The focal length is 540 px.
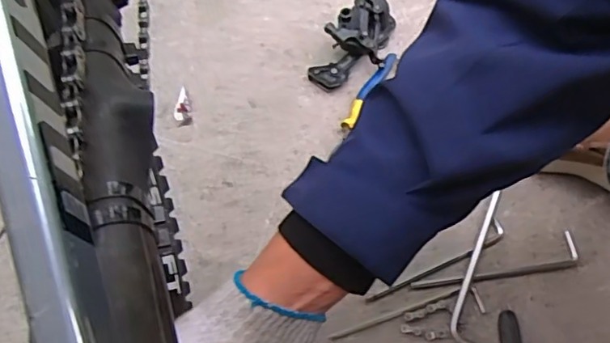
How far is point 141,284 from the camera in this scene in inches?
8.33

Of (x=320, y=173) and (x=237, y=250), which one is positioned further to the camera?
(x=237, y=250)

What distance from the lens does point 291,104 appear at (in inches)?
26.38

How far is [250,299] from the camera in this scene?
0.326 meters

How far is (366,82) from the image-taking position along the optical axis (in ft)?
2.205

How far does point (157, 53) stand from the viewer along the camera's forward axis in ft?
2.279

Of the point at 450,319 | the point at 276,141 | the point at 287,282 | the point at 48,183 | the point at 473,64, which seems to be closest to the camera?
the point at 48,183

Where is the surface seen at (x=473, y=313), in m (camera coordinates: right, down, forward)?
(0.174, 0.146, 0.560)

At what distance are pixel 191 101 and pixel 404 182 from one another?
0.413 m

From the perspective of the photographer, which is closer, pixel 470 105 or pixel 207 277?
pixel 470 105

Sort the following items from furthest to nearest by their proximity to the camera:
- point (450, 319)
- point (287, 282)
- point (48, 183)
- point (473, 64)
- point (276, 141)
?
point (276, 141) > point (450, 319) > point (287, 282) > point (473, 64) > point (48, 183)

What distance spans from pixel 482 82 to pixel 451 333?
13.09 inches

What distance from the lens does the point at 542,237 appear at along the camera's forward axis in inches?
23.53

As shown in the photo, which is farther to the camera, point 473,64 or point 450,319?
point 450,319

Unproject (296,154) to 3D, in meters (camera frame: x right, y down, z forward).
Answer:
(-0.010, -0.019, 0.637)

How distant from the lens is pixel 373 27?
2.191ft

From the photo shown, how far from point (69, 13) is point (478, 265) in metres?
0.476

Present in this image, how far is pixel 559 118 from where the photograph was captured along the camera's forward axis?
305 mm

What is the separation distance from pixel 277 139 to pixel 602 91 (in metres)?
0.403

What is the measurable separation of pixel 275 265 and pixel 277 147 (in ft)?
1.044

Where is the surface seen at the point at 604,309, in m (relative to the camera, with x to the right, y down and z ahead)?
(0.311, 0.143, 0.563)

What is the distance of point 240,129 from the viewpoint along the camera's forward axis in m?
0.656

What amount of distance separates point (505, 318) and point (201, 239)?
32.4cm
